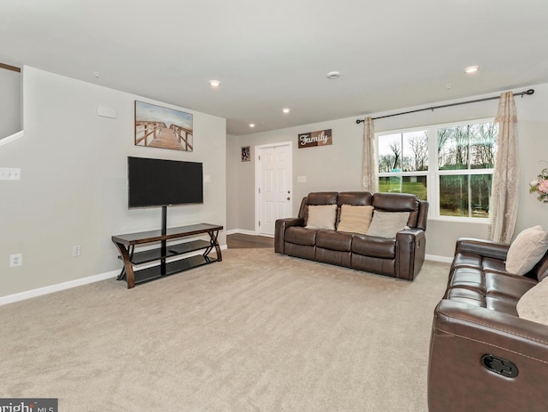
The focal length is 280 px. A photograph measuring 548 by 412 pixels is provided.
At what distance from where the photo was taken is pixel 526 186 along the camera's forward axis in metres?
3.60

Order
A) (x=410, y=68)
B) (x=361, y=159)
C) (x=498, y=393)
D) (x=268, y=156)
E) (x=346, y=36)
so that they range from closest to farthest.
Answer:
1. (x=498, y=393)
2. (x=346, y=36)
3. (x=410, y=68)
4. (x=361, y=159)
5. (x=268, y=156)

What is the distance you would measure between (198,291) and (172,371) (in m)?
1.32

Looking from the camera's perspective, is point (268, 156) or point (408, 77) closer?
point (408, 77)

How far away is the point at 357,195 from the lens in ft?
14.6

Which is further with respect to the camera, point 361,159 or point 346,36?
point 361,159

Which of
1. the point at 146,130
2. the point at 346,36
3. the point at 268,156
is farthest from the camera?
the point at 268,156

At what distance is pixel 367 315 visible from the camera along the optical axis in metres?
2.45

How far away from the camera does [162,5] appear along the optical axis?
1912 mm

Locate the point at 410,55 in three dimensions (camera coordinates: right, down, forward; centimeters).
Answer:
(131, -144, 266)

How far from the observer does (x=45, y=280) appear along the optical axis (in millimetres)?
2984

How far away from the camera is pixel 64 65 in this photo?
2796 millimetres

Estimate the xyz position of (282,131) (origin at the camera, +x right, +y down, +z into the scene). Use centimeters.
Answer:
(19, -160, 594)

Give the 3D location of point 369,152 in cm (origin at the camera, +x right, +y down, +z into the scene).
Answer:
(162, -91, 471)

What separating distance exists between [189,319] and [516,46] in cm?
379

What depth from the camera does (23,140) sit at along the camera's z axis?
280 cm

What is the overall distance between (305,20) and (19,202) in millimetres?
3223

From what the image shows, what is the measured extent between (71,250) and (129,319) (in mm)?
1432

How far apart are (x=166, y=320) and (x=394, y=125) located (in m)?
4.37

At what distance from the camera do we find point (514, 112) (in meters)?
3.59

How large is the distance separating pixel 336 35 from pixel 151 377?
111 inches

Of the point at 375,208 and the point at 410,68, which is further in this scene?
the point at 375,208

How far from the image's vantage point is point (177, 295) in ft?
9.49
